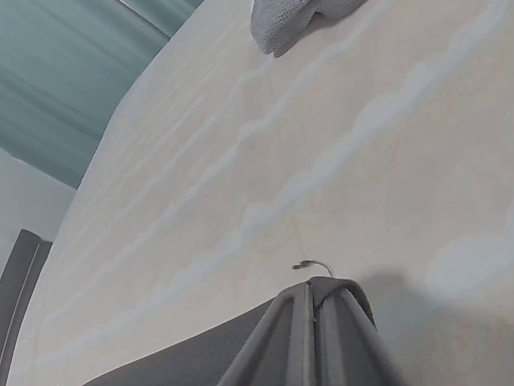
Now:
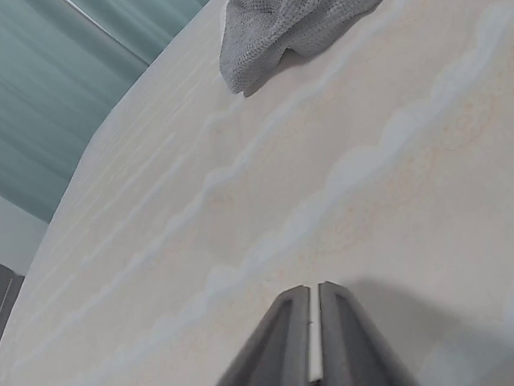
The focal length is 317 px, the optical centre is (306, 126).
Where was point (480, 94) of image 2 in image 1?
[490, 49]
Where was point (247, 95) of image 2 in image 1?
[278, 55]
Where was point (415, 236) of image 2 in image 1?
[430, 166]
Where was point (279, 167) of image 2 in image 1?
[310, 116]
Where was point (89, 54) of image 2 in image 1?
[113, 24]
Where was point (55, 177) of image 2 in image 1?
[81, 146]
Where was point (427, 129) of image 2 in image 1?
[443, 79]
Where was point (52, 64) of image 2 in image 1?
[77, 36]
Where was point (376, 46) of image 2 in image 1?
[399, 8]
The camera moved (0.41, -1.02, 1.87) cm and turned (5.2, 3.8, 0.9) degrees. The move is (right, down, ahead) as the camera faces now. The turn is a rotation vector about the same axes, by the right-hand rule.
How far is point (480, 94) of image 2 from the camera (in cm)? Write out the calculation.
Match in image 1: (490, 49)
Lens distortion: too large to triangulate
Depth by eye ≈ 10.6 cm
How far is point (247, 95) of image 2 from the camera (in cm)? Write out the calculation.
Match in image 1: (278, 55)
Lens distortion: small
Corrected for the turn = (278, 55) rotated by (-5.2, -3.8, -0.9) degrees = (256, 85)
Disparity in y = 85 − 95 = -10 px
Pixels from centre = 85 − 126 = -41 px
Depth = (focal length × move down − pixels from centre × move ahead) ÷ disparity = (317 × (-1.02) − (-41) × 1.87) ÷ (-10) = (-323.34 − (-76.67)) ÷ (-10) = -246.67 ÷ (-10) = 24.7 cm
